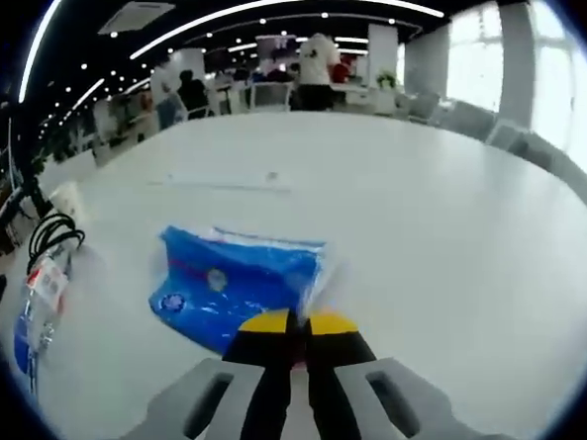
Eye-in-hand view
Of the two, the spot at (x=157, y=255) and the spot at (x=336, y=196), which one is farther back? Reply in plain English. I think the spot at (x=336, y=196).
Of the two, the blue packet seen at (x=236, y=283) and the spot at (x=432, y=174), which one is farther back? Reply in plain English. I think the spot at (x=432, y=174).
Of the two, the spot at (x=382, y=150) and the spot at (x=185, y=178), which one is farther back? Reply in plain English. I think the spot at (x=382, y=150).
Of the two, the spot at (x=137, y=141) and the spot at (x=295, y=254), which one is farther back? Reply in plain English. I think the spot at (x=137, y=141).
